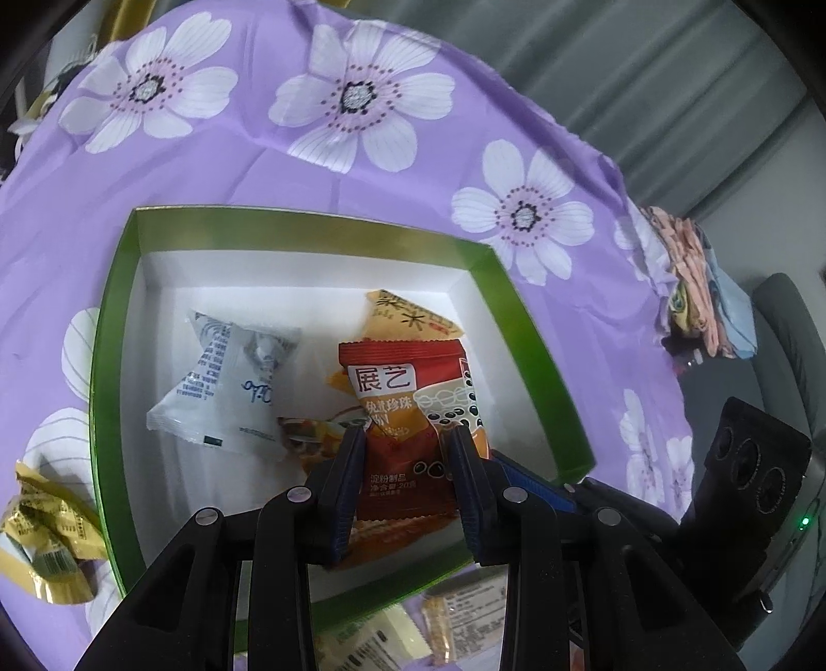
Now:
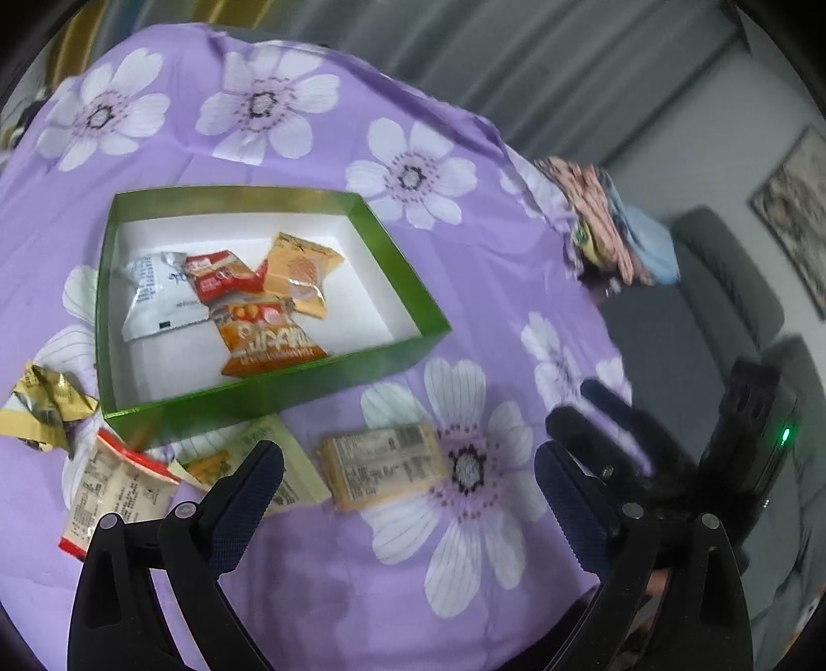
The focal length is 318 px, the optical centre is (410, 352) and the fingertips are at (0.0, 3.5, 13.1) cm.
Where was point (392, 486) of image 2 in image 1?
[496, 638]
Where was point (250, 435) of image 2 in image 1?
[346, 630]
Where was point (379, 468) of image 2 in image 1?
[487, 622]
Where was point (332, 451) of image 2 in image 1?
[440, 611]
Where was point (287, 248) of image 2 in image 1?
[397, 320]
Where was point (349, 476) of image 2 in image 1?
[456, 636]
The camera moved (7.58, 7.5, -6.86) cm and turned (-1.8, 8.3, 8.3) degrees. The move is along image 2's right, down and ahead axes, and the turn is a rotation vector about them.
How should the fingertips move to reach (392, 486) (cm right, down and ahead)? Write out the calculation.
Same point in image 1: (496, 638)
Lens distortion: too large to triangulate
Depth by eye: about 22.2 cm
Right of the camera: about -1.3 cm
Down from the camera: about 10.1 cm
Offset = (right, down, depth) - fingertips = (-1.3, 10.1, 22.2) - (0.0, 3.5, 13.1) = (-1.3, 6.6, 9.1) cm
If I closed now, would that point be between the fingertips? no
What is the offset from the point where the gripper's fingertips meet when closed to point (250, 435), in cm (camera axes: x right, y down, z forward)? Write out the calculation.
Same point in image 1: (346, 630)
Lens distortion: too large to triangulate
Depth by eye: about 18.7 cm
Right of the camera: about -10.6 cm
Down from the camera: about 5.5 cm
Offset = (right, down, depth) - fingertips = (-10.6, 5.5, 18.7) - (0.0, 3.5, 13.1) = (-10.6, 2.0, 5.6) cm
If I closed now, would that point be between the fingertips? no
